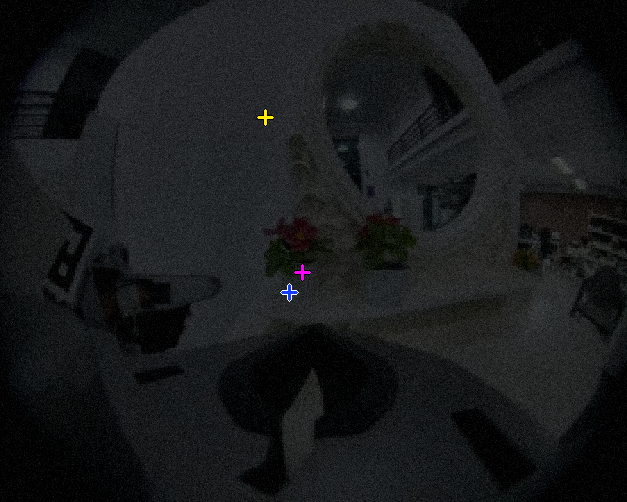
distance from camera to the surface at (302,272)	10 inches
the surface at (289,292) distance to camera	11 inches
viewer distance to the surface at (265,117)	11 inches
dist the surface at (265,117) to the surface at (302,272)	15 inches
